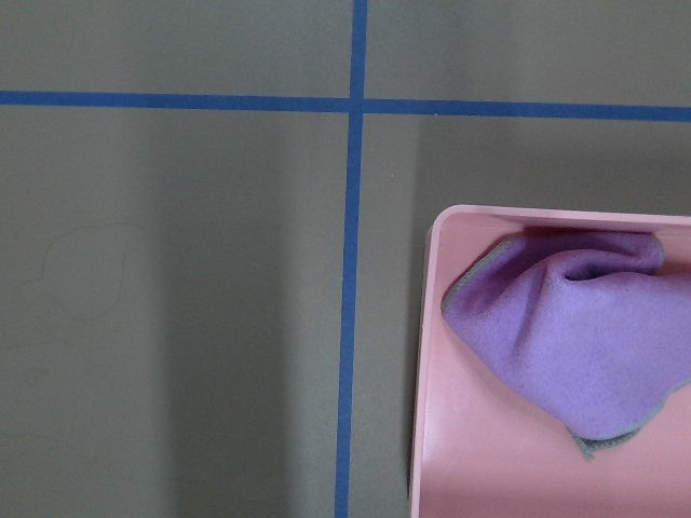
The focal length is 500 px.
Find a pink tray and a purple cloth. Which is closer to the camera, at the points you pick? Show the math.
Pink tray: at (492, 458), depth ≈ 36.8 cm
Purple cloth: at (569, 313), depth ≈ 29.0 cm
Compare the depths: 29.0 < 36.8
Answer: purple cloth
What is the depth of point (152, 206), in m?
0.36
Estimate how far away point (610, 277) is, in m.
0.29
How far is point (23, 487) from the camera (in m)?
0.39
